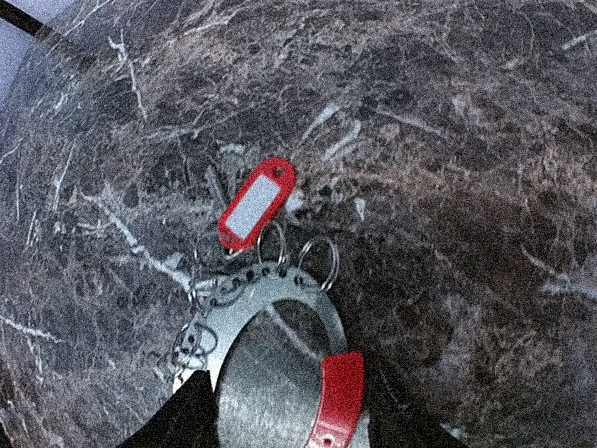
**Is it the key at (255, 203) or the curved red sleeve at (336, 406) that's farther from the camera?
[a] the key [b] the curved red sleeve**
a

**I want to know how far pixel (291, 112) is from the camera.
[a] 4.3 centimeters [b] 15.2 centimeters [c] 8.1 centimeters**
b

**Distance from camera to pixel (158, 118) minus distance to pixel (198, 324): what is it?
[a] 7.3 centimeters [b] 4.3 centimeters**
b

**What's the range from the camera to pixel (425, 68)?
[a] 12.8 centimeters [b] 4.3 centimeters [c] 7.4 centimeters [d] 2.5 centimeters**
a

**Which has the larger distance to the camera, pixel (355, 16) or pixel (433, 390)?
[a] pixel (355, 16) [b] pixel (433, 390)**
a

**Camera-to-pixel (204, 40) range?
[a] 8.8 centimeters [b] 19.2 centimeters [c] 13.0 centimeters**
b

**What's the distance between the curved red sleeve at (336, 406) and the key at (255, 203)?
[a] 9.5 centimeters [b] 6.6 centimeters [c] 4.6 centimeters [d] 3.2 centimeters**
a

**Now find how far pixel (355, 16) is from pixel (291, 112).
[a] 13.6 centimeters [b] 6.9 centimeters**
b

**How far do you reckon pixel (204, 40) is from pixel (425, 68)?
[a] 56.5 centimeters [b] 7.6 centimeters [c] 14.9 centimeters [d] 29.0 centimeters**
c

